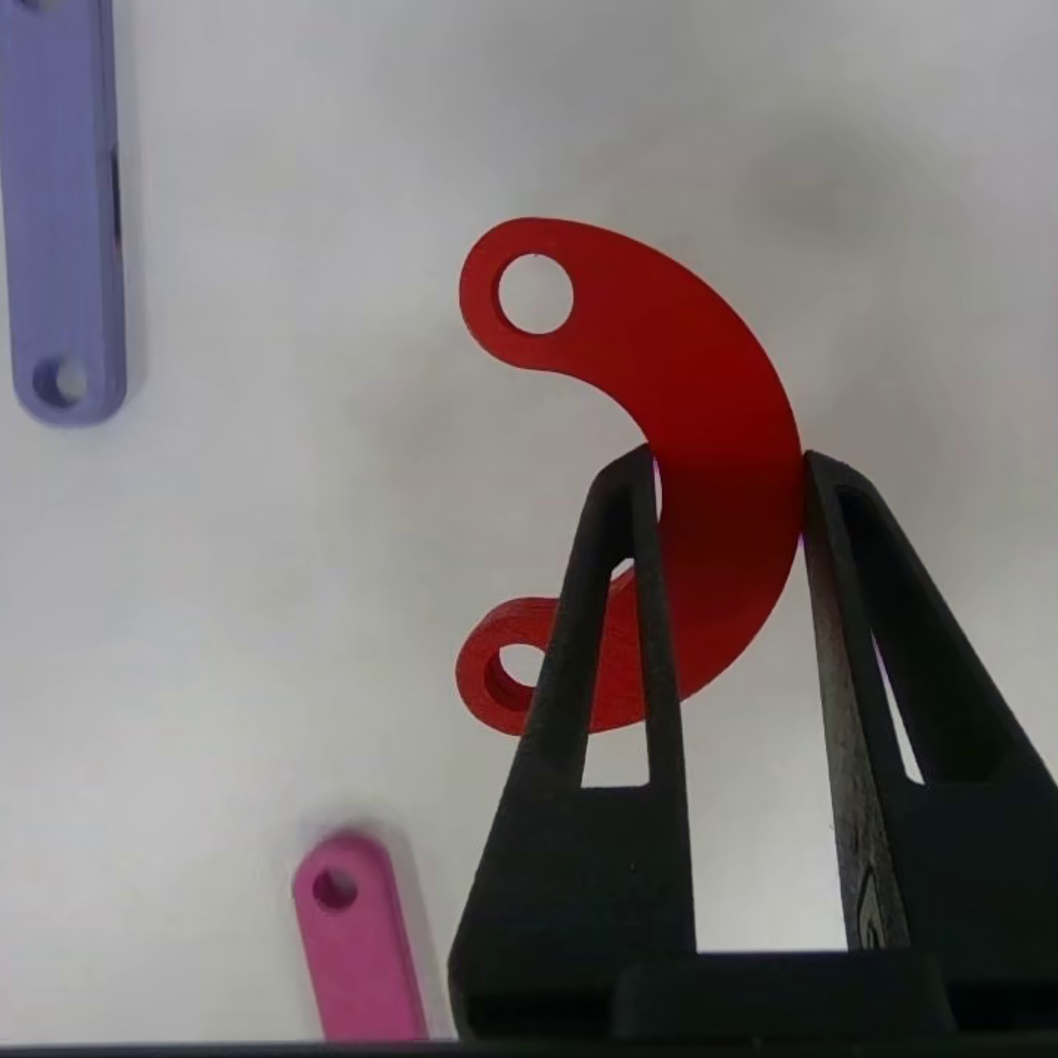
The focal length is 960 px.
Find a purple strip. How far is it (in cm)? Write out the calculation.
Pixel: (61, 222)
Edge pixels: (3, 215), (119, 209)
Span in the image = √((119 - 3)² + (215 - 209)²) = 116 px
Real span ≈ 2.1 cm
Distance = focal length × real span / span in the image = 960 × 2.1 / 116 = 17.4 cm
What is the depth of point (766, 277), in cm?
18.2
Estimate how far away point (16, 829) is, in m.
0.193
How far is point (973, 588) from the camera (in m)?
0.185
